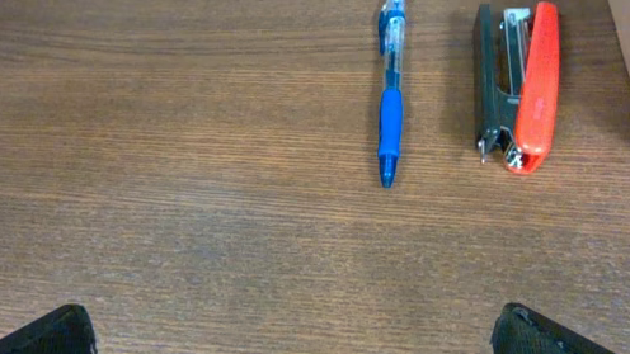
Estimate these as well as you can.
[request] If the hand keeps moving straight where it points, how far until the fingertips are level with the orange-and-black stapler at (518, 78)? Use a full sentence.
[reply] Depth-wise, along the approach, the orange-and-black stapler at (518, 78) lies in front of the fingers by 13.8 centimeters.
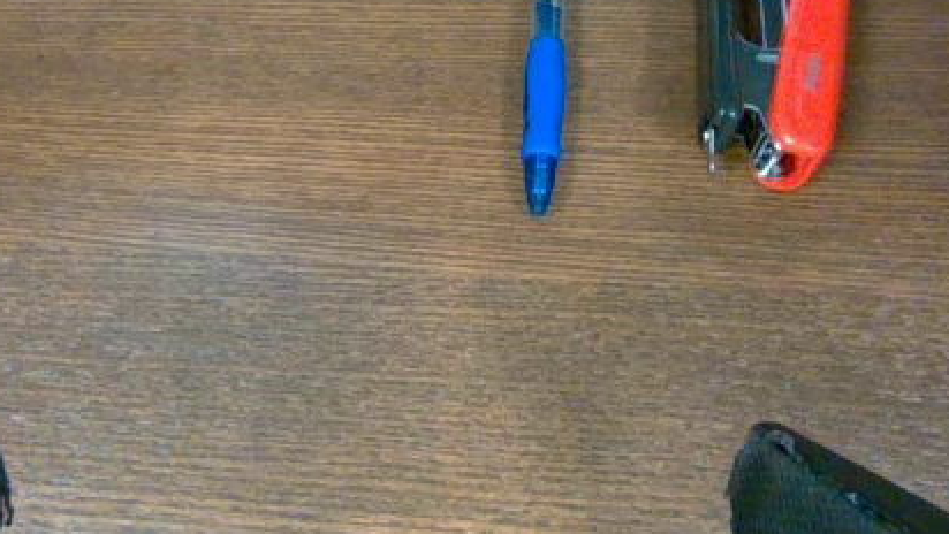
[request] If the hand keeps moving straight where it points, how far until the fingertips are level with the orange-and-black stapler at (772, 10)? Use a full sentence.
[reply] Depth-wise, along the approach, the orange-and-black stapler at (772, 10) lies in front of the fingers by 14.0 centimeters.
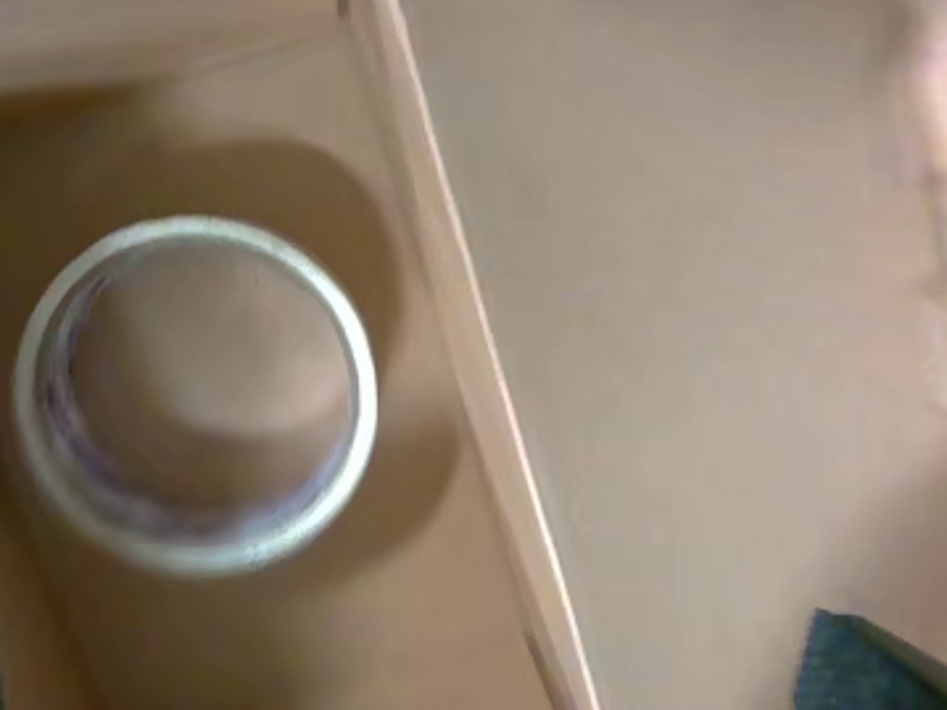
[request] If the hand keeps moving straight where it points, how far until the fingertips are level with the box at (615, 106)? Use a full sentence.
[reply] Depth-wise, along the approach, the box at (615, 106) lies in front of the fingers by 9.1 centimeters.
